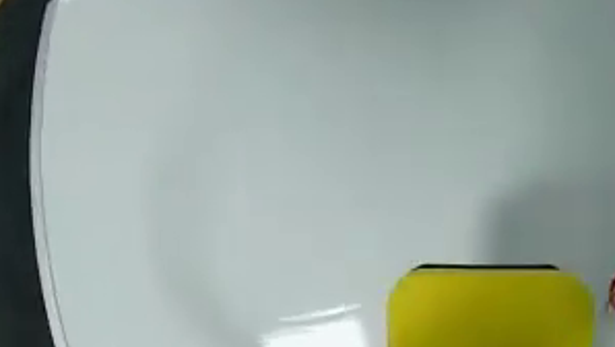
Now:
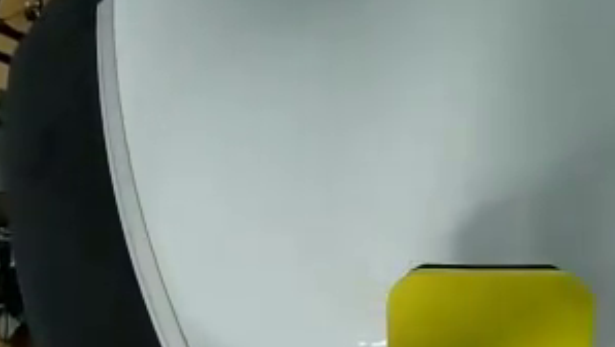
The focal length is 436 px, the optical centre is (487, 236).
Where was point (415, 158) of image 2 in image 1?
[177, 203]
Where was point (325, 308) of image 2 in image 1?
[121, 296]
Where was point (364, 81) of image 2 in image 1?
[162, 133]
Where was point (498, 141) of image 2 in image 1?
[226, 202]
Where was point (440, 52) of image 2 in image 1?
[209, 118]
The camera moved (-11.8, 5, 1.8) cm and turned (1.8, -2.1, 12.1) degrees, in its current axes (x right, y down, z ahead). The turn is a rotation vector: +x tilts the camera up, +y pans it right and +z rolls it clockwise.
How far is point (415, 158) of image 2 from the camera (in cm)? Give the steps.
Same point in image 1: (177, 203)
Lens distortion: too large to triangulate
Depth ≈ 16.1 cm
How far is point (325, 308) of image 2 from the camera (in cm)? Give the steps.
Same point in image 1: (121, 296)
Lens distortion: too large to triangulate
Depth ≈ 16.1 cm
